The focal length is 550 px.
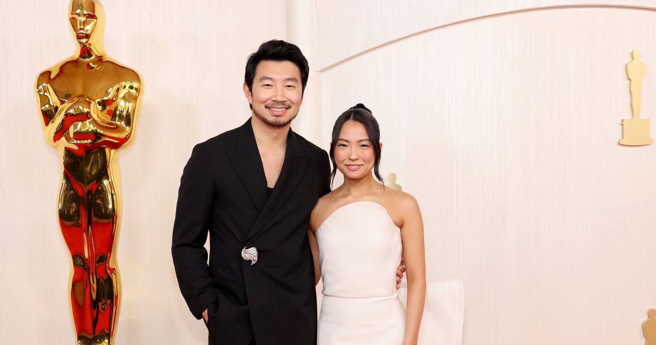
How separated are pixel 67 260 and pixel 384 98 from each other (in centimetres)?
200

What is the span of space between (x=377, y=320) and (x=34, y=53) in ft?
7.73

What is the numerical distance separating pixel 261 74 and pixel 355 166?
504 mm

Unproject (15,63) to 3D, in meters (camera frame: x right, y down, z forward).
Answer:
(-1.70, -0.59, 2.99)

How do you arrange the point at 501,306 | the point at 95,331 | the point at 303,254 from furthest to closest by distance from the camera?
the point at 501,306 → the point at 95,331 → the point at 303,254

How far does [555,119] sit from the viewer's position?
2.90 m

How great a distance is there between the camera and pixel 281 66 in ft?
6.89

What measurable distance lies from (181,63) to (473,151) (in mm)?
1746

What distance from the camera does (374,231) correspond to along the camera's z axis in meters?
2.12

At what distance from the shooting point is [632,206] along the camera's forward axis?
2.87 m

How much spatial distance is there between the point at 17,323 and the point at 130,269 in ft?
2.12

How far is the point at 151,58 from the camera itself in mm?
3180

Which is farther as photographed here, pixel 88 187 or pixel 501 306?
pixel 501 306

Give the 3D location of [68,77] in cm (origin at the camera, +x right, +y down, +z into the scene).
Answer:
(-116, -42, 246)

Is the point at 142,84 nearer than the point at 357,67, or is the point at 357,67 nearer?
the point at 142,84

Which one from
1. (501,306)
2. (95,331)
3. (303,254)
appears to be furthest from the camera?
(501,306)

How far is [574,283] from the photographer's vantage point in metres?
2.92

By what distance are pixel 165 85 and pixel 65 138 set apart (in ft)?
2.95

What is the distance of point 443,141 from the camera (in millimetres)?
3023

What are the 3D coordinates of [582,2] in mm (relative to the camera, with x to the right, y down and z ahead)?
(1306, -871, 2824)

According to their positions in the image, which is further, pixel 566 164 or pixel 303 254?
pixel 566 164

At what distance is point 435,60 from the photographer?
119 inches

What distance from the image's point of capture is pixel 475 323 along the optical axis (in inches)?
119
